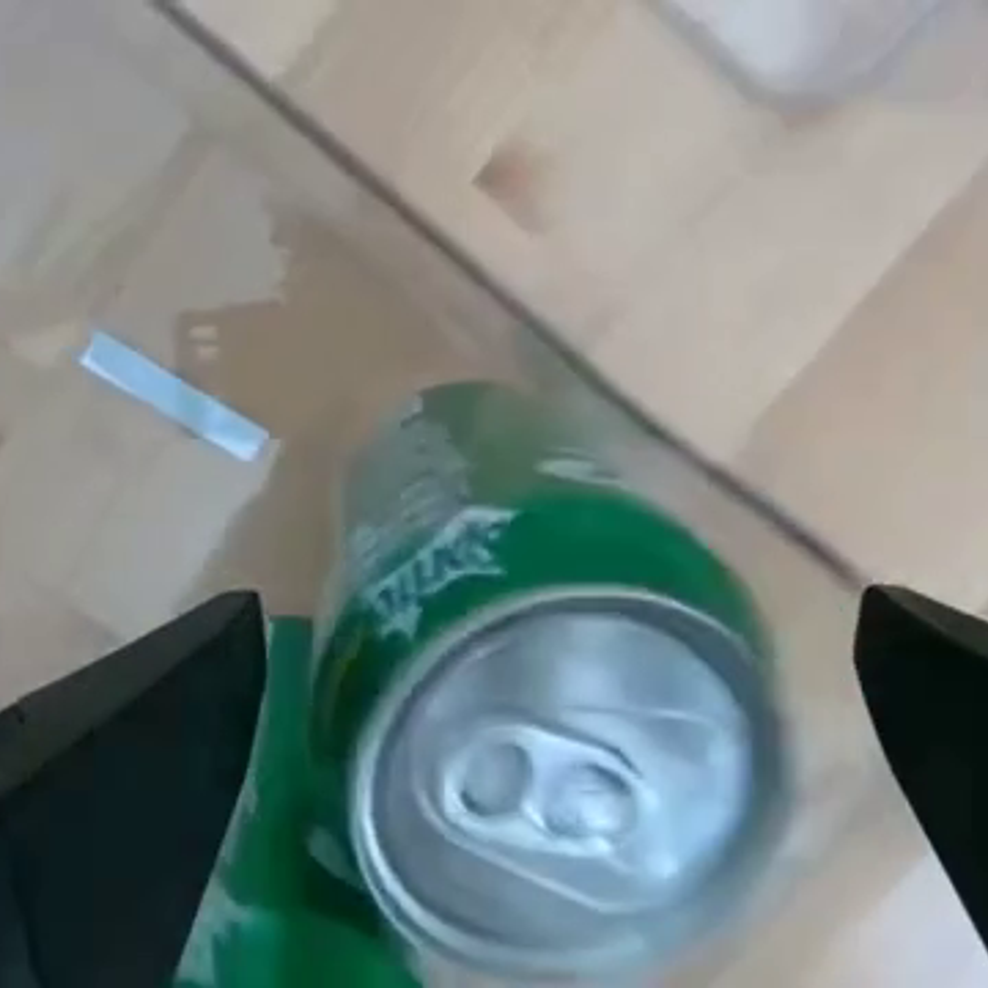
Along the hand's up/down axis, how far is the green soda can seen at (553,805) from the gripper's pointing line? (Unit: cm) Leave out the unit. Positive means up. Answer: -1.7
